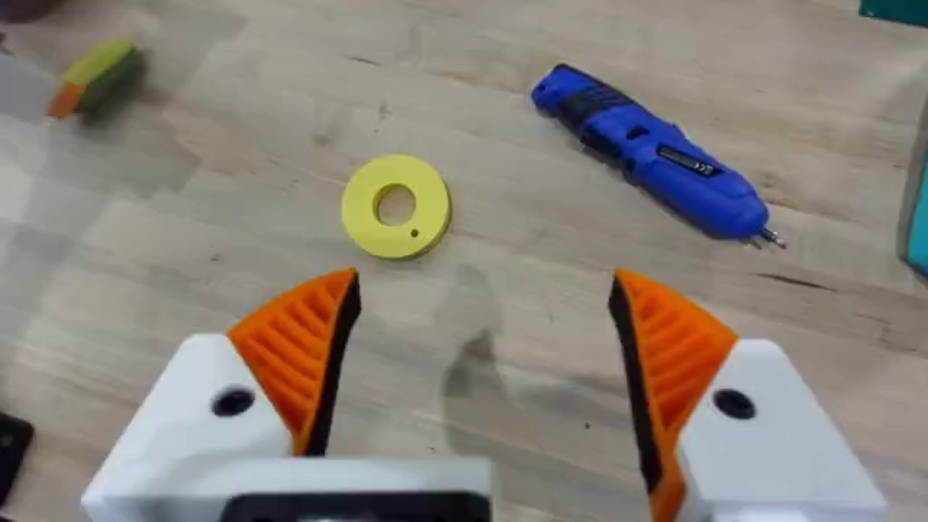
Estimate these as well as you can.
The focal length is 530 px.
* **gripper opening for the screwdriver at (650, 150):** 5.0 centimeters
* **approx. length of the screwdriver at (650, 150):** 23.4 centimeters
